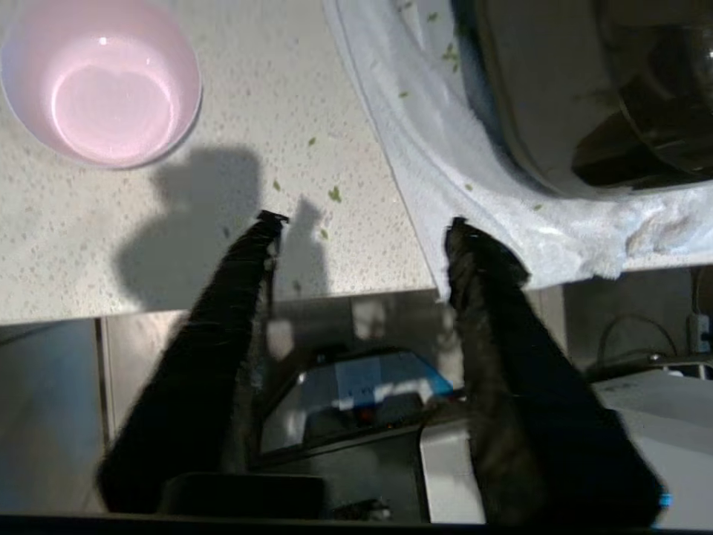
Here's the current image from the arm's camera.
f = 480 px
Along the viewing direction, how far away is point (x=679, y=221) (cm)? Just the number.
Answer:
45.3
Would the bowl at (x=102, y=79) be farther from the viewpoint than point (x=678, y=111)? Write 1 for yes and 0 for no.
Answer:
1
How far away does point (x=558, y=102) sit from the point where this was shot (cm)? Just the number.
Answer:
33.0
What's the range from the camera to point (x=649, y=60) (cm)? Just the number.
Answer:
26.0
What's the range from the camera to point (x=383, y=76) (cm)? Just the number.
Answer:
40.9
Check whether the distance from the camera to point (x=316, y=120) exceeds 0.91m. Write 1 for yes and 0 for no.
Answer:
0
